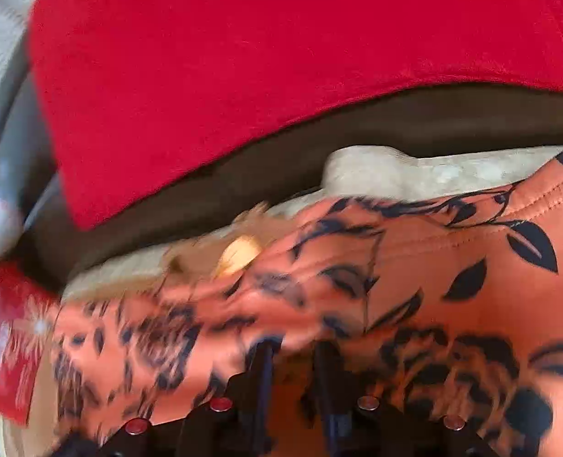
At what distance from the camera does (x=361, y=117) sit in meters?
0.249

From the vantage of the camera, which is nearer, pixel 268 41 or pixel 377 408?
pixel 377 408

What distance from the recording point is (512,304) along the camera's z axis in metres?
0.083

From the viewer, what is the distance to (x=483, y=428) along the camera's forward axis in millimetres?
62

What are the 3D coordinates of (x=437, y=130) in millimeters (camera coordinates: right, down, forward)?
(145, -100, 229)

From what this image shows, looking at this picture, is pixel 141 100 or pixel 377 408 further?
pixel 141 100

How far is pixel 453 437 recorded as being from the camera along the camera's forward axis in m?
0.051

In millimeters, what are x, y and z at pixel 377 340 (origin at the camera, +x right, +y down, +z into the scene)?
(40, 45, 105)

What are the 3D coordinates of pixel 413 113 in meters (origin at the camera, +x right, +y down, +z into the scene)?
(0.121, -0.114, 0.230)

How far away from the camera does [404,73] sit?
0.695ft

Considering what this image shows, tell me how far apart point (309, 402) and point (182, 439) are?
0.058 m

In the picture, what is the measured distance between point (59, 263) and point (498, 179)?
797 millimetres

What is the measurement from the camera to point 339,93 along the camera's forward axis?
9.55 inches

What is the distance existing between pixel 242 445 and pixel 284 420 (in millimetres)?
40

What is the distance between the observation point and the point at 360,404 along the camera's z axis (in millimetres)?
70

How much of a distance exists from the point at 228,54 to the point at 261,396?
304mm

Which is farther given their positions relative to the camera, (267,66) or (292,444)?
(267,66)

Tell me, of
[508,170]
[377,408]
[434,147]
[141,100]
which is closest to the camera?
[377,408]

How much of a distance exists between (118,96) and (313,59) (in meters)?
0.268

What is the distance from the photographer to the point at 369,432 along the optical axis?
0.202ft

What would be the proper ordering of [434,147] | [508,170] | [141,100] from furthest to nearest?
[141,100], [434,147], [508,170]

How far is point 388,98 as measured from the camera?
0.231 m

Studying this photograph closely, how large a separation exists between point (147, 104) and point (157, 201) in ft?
0.459
